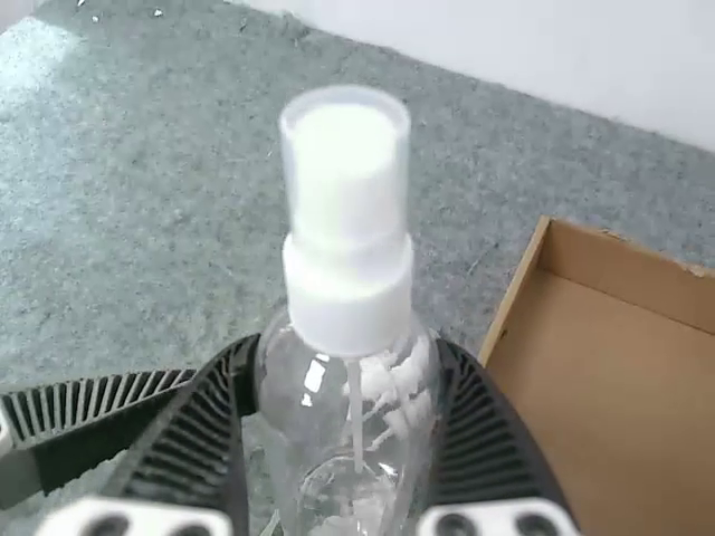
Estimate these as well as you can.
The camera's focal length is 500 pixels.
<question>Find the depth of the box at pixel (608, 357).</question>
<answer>About 297 mm.</answer>
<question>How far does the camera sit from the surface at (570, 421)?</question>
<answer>About 281 mm.</answer>
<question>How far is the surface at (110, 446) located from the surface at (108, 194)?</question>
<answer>About 291 mm.</answer>
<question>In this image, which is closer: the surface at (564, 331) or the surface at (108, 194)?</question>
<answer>The surface at (564, 331).</answer>
